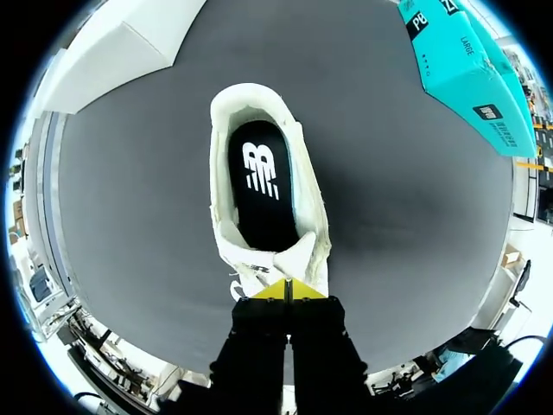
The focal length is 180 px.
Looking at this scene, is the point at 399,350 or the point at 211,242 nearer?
the point at 211,242

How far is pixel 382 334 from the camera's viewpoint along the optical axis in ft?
0.93

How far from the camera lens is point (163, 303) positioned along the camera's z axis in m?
0.24

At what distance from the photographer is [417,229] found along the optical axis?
23.6cm

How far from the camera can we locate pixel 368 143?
20.6 cm

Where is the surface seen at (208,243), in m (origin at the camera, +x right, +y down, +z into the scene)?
(-0.107, 0.040, 0.221)

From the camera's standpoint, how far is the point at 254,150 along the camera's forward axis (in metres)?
0.16

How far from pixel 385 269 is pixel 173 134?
36.4cm

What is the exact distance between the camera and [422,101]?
0.19 meters

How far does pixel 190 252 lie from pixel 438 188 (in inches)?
15.62

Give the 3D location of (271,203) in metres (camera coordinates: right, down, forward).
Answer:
(-0.018, -0.009, 0.179)

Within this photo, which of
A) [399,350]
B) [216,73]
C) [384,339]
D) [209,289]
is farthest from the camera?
[399,350]

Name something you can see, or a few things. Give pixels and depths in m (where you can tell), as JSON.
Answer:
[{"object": "shoe", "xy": [226, 165]}, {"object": "tongue", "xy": [289, 254]}, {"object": "black insole", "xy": [263, 185], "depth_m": 0.174}]

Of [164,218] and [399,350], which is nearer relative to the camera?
[164,218]

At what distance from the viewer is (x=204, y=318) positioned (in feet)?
0.81

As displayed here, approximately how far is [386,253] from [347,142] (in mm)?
169

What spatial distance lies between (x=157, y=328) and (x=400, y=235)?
19.99 inches

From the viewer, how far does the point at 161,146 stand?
19.0 centimetres
